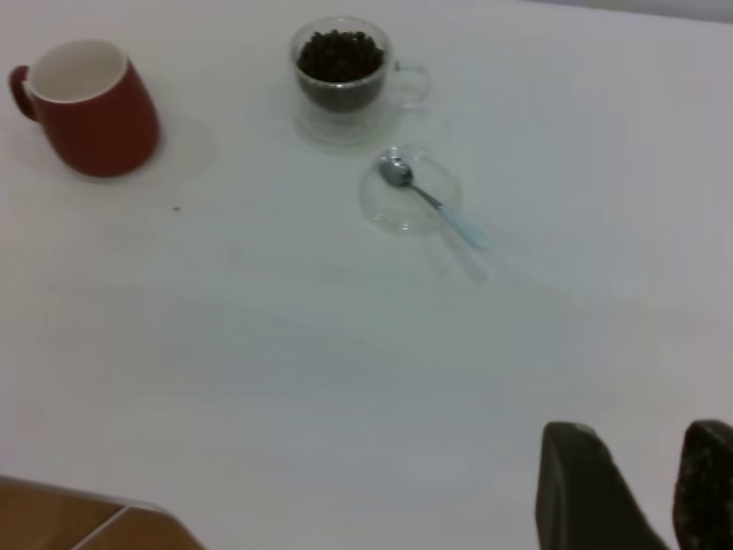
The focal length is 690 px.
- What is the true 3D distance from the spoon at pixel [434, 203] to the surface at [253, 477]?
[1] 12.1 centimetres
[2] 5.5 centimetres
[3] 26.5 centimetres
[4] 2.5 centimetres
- 3
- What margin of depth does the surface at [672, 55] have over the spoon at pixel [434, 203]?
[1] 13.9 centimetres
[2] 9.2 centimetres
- 2
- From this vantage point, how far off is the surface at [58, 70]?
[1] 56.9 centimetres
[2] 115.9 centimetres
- 1
